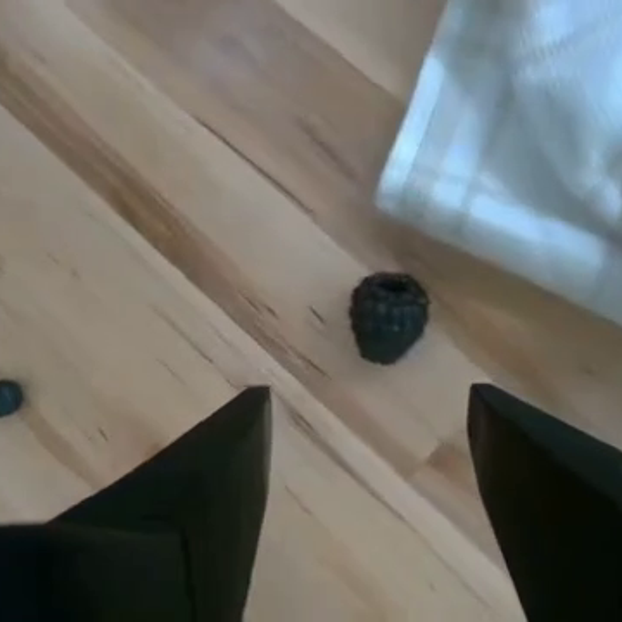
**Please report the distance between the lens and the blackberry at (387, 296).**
6 inches.

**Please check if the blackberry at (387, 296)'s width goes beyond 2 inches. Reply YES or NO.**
NO.

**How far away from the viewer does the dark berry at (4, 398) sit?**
8 inches.

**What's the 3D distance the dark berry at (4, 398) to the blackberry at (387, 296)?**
6 inches.

